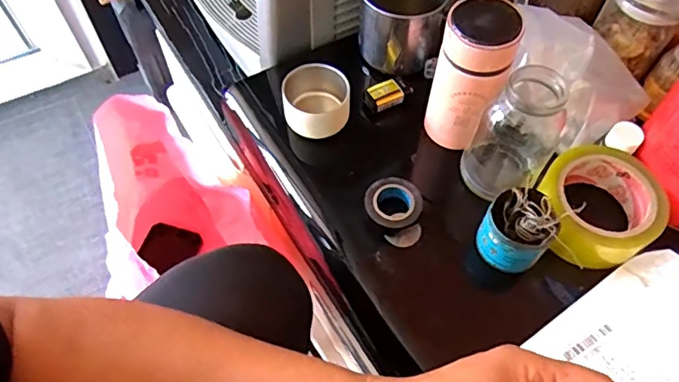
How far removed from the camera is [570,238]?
1.450 ft

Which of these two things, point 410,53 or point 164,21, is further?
point 164,21

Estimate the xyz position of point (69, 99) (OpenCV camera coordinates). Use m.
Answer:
(-0.556, -0.188, 1.084)

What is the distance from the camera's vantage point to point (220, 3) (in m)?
0.653

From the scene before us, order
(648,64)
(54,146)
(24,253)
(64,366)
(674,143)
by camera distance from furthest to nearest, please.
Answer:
(54,146) > (24,253) > (648,64) > (674,143) > (64,366)

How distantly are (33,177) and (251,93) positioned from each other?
1.958ft

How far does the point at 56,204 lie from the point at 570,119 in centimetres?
87.5

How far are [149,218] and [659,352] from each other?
79.0 centimetres

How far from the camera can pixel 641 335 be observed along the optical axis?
410 mm

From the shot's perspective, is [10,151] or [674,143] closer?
[674,143]

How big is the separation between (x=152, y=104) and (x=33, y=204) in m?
0.518

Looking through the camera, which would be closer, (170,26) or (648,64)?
(648,64)

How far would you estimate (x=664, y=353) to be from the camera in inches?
15.74

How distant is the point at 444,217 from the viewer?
59.5 centimetres

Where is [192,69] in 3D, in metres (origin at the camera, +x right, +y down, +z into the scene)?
(-0.203, -0.168, 0.722)

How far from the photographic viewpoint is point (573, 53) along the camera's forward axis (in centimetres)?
49.1

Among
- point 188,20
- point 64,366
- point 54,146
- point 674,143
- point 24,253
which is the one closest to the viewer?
point 64,366

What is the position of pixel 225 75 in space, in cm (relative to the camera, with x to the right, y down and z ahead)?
(-15.2, -15.4, 69.9)

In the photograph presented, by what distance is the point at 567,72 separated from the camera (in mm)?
488

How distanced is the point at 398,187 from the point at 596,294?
0.196m

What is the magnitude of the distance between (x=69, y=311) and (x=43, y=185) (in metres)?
0.762

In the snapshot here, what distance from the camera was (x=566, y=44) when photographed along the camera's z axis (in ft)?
1.622

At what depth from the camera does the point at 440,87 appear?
0.479 m
